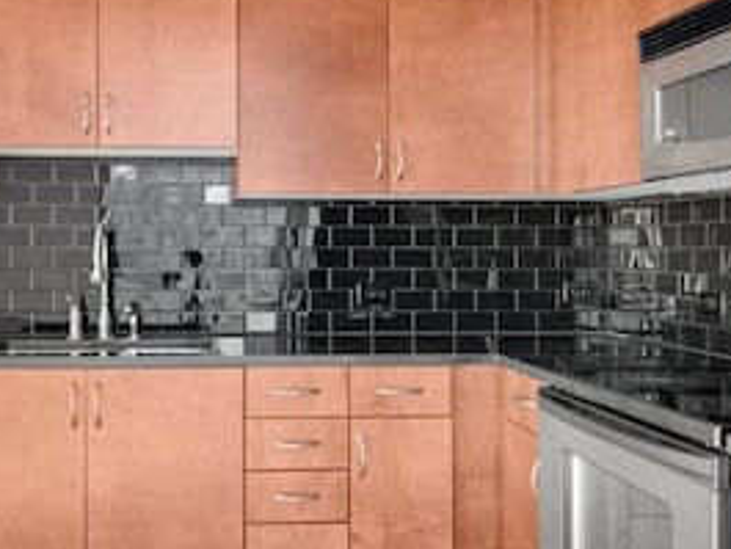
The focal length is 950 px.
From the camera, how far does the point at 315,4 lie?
3.00 metres

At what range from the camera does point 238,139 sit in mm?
2979

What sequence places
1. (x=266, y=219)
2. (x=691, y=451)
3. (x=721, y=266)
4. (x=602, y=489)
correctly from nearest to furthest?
(x=691, y=451), (x=602, y=489), (x=721, y=266), (x=266, y=219)

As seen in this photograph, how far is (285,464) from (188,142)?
1.03 metres

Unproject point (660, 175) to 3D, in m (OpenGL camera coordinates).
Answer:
(0.71, 0.25, -2.42)

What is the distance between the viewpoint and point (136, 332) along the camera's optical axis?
3.18 meters

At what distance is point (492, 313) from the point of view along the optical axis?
11.5ft

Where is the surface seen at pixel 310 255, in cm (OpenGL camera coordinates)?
(-20, 7, -336)

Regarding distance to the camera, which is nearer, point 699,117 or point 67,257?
point 699,117

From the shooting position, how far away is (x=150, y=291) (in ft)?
10.7

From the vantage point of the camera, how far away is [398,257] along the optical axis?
342 centimetres

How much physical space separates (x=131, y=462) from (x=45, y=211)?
0.97 metres

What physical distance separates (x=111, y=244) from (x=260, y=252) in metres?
0.52

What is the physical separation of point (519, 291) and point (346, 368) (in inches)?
36.4

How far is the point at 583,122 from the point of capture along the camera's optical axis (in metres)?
2.89

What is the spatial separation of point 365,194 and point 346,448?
0.80 meters

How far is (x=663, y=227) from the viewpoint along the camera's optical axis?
9.94ft

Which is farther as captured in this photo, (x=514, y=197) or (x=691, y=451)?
(x=514, y=197)

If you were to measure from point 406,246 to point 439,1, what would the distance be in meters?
0.86

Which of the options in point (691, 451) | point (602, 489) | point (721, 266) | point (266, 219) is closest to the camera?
point (691, 451)

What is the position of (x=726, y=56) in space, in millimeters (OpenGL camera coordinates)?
(750, 463, -2095)

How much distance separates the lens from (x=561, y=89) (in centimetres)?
305
